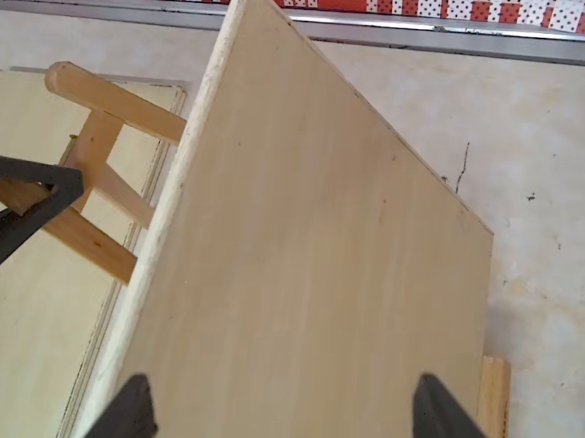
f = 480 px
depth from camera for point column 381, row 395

27.2 cm.

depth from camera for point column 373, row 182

26.3 cm.

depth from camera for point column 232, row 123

18.2 cm.

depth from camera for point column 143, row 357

15.9 cm.

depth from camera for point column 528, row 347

42.2 cm.

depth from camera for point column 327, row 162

23.0 cm.

